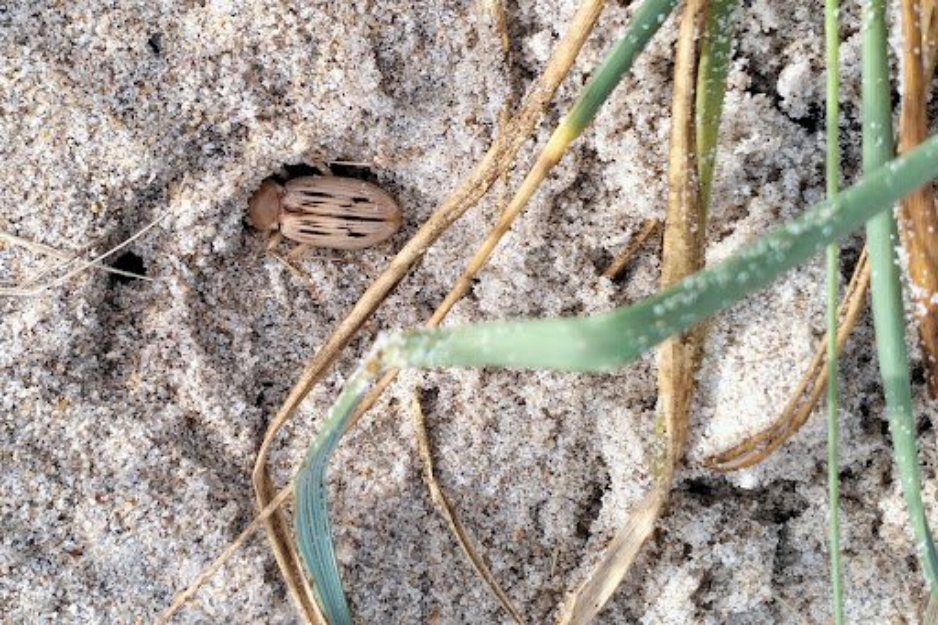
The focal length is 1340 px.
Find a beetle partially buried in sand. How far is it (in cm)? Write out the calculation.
Pixel: (325, 213)
Edge pixels: (248, 209), (400, 217)
Size in the image = √((400 − 248)² + (217 − 209)²) = 152 px
Real size ≈ 1.7 cm
Depth = focal length × real size / size in the image = 1340 × 1.7 / 152 = 15.0 cm
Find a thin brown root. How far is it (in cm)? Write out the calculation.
Pixel: (455, 519)
Edge pixels: (414, 398), (519, 624)
Size in the image = √((519 − 414)² + (624 − 398)²) = 249 px
Real size ≈ 2.7 cm
Depth = focal length × real size / size in the image = 1340 × 2.7 / 249 = 14.5 cm
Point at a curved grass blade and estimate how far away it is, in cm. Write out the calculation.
Pixel: (317, 499)
Edge pixels: (327, 620), (367, 358)
Size in the image = √((367 − 327)² + (620 − 358)²) = 265 px
Real size ≈ 2.7 cm
Depth = focal length × real size / size in the image = 1340 × 2.7 / 265 = 13.7 cm
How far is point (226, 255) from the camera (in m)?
0.150
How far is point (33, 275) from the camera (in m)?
0.145
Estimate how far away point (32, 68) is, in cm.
14.4
